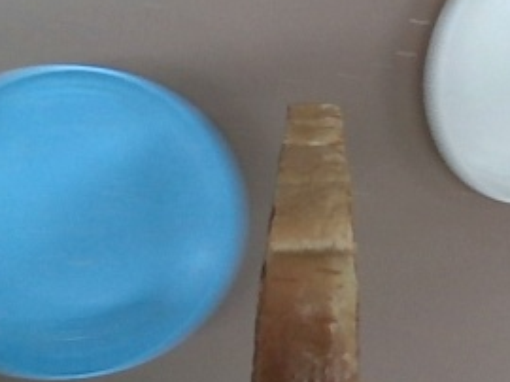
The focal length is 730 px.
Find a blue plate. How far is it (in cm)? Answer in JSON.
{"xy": [61, 220], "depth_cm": 45.5}
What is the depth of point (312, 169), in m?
0.163
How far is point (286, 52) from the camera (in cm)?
48.3
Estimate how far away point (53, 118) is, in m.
0.435
